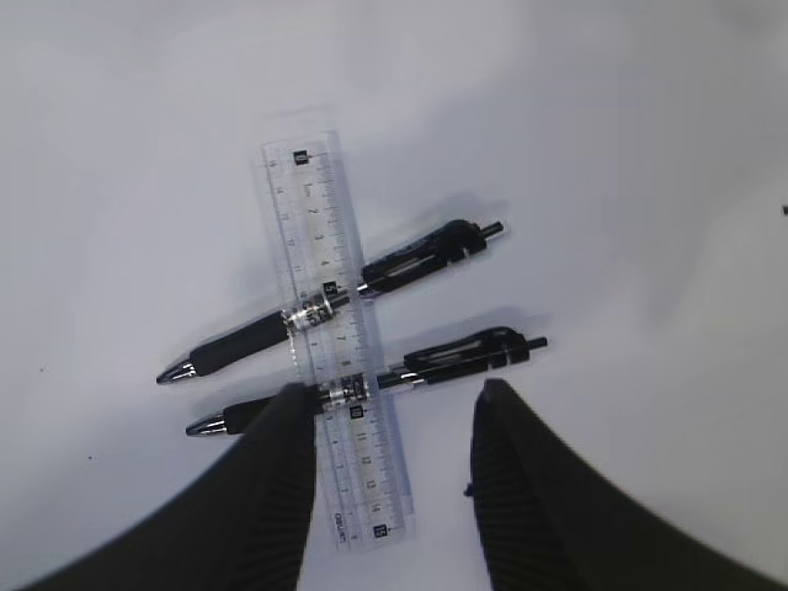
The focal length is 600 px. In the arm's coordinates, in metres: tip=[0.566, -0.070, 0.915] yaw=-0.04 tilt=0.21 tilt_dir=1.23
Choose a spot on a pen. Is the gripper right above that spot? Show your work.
Pen: at (494, 347)
Where the gripper would land: (365, 271)
Gap right in the image ≈ 0.051 m
Gap up in the image ≈ -0.030 m
Image right, in the arm's axes = (cos(yaw), sin(yaw)) = (cos(-0.04), sin(-0.04)) = (0.999, -0.040)
Image up, in the arm's axes = (-sin(yaw), cos(yaw)) = (0.040, 0.999)
Move = gap right * image right + gap up * image up = 0.051 * (0.999, -0.040) + (-0.030) * (0.040, 0.999) = (0.050, -0.032) m
Goal = tip + move = (0.566, -0.070) + (0.050, -0.032) = (0.616, -0.102) m
Distance to move = sqrt(0.050^2 + (-0.032)^2) = 0.059 m
Lined up (within 0.02 m)? 0.059 >= 0.02, so no
